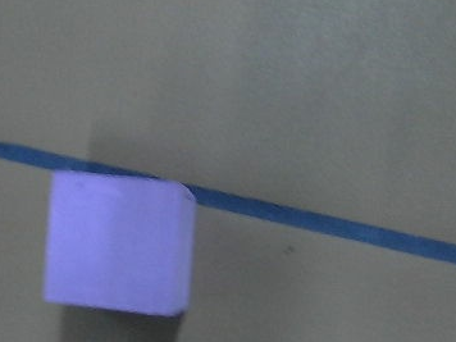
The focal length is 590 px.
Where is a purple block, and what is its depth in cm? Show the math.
Pixel: (119, 231)
Opposite edges: (114, 308), (125, 177)
Apparent size = √((125 − 114)² + (308 − 177)²) = 131 px
Physical size ≈ 6.0 cm
Depth = focal length × physical size / apparent size = 590 × 6.0 / 131 = 27.0 cm
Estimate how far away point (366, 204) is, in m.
0.314
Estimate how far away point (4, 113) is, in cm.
33.7
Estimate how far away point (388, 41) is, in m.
0.313
